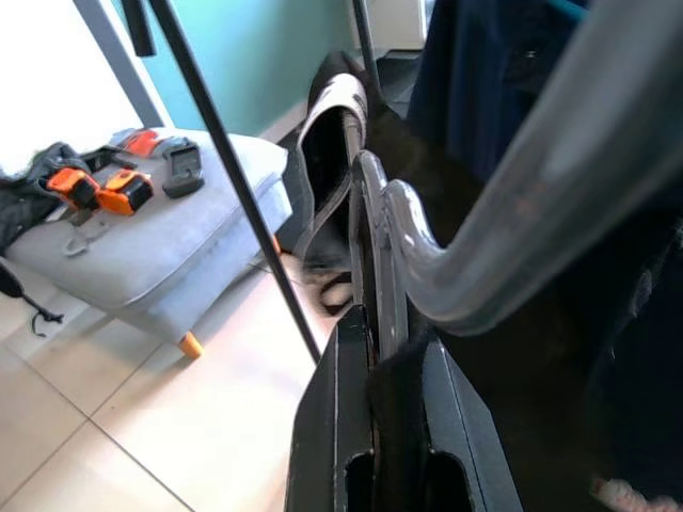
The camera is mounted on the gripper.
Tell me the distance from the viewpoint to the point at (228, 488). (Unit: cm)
It's about 80.0 cm away.
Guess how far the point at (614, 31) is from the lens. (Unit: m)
Roughly 0.053 m.
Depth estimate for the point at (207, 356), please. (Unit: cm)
That's 102.3 cm.
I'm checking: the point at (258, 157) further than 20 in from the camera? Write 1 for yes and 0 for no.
1
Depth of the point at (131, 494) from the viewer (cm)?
The depth is 82.2 cm.
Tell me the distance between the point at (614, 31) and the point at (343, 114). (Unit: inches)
3.8 in or so.
